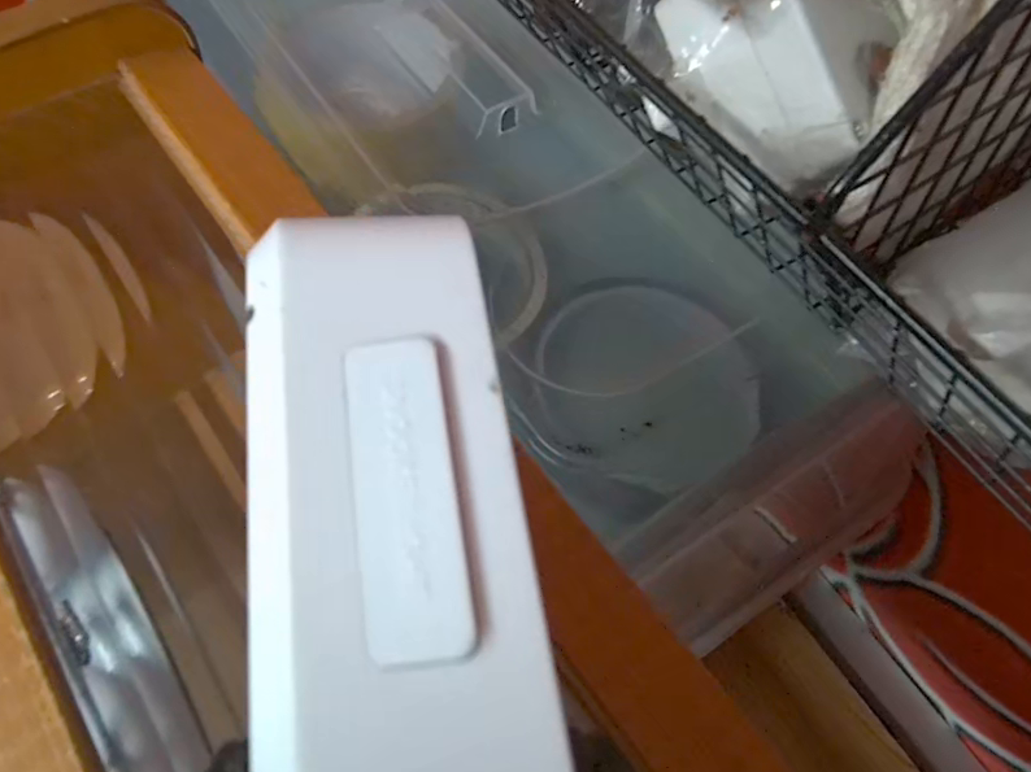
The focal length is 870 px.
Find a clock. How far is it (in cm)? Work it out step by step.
Position in the image: (400, 561)
Endpoints: (248, 636), (544, 625)
Size in the image = sqrt((544 - 248)**2 + (636 - 625)**2) = 296 px
Physical size ~ 3.0 cm
Depth = focal length * physical size / size in the image = 870 * 3.0 / 296 = 8.8 cm
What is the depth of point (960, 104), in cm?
17.1
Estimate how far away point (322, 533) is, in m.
0.092
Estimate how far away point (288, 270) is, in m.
0.108
